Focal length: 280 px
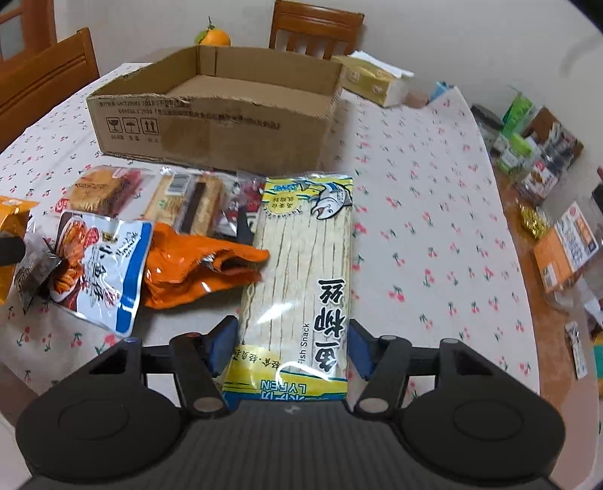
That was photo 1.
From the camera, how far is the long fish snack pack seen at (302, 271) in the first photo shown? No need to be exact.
The camera is 0.15 metres from the long fish snack pack seen at (302, 271) in the first photo shown.

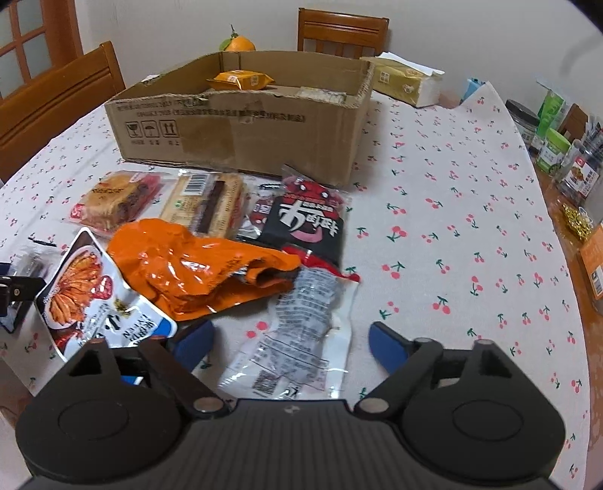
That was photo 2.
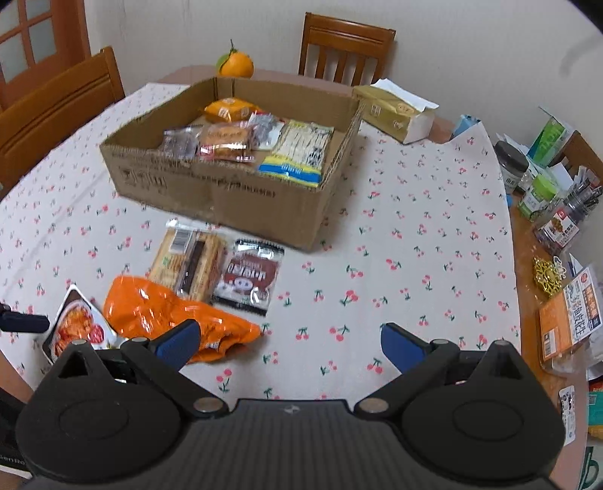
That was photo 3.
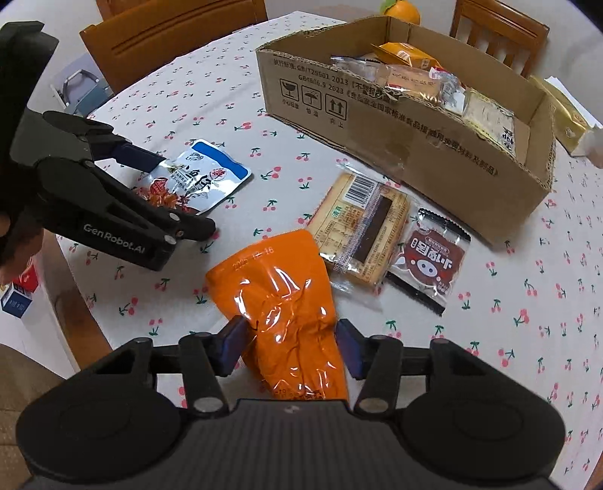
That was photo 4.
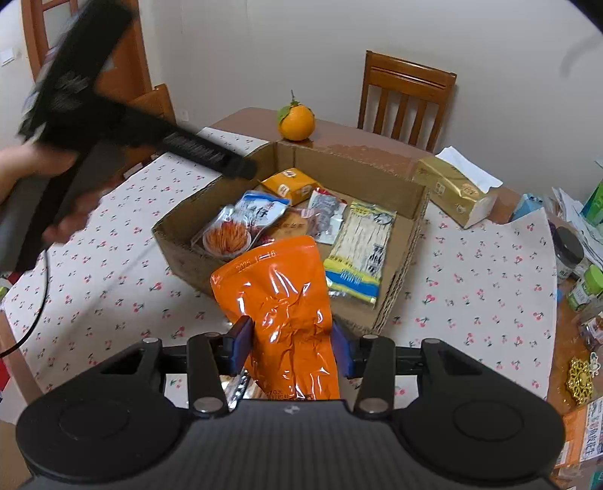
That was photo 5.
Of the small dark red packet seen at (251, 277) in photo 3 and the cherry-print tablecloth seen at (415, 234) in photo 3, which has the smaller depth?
Pretty sure it's the small dark red packet.

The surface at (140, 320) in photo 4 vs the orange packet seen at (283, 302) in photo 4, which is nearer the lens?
The orange packet seen at (283, 302) in photo 4 sits closer.

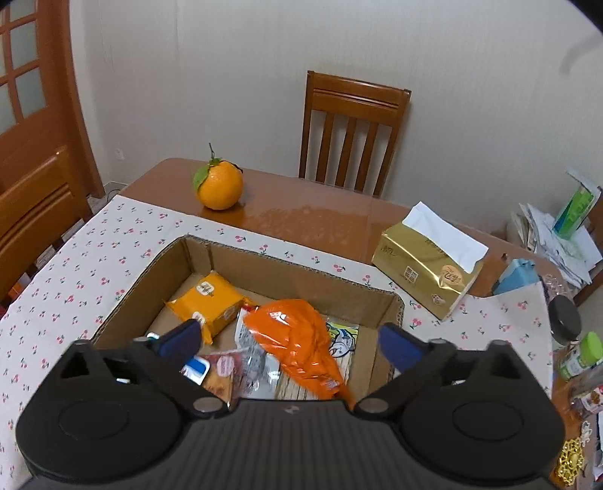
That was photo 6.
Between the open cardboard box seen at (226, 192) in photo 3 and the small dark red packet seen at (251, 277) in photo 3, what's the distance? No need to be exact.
I'd say 0.08 metres.

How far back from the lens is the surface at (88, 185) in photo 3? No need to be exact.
0.31 metres or so.

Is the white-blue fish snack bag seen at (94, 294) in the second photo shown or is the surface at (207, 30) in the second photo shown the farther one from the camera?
The surface at (207, 30) in the second photo shown lies farther out.

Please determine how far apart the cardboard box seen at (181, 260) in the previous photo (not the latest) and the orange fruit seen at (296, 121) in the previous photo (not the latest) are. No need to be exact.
Approximately 0.38 metres.

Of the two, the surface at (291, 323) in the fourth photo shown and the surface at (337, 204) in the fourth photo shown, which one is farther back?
The surface at (337, 204) in the fourth photo shown, it's more distant.

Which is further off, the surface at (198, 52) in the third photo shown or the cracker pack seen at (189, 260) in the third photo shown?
The surface at (198, 52) in the third photo shown, I'd say.

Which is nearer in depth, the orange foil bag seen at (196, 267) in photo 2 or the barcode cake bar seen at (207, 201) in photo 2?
That's the orange foil bag.

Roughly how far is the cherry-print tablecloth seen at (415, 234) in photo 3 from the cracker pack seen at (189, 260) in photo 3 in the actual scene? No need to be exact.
~0.24 metres

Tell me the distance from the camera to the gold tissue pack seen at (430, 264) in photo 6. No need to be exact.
It's 0.31 metres away.

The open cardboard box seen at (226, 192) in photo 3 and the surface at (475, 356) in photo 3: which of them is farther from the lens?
The open cardboard box seen at (226, 192) in photo 3 is the more distant one.

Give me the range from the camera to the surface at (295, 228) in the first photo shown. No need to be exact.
About 0.17 metres from the camera.

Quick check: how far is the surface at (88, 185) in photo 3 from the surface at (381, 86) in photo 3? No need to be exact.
Somewhere around 0.52 metres.

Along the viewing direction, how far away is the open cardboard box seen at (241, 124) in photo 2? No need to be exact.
The camera is 0.20 metres from the open cardboard box seen at (241, 124) in photo 2.

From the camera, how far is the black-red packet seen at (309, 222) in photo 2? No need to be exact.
Maybe 0.18 metres.

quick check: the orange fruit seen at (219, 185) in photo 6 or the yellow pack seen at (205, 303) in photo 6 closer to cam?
The yellow pack sits closer.

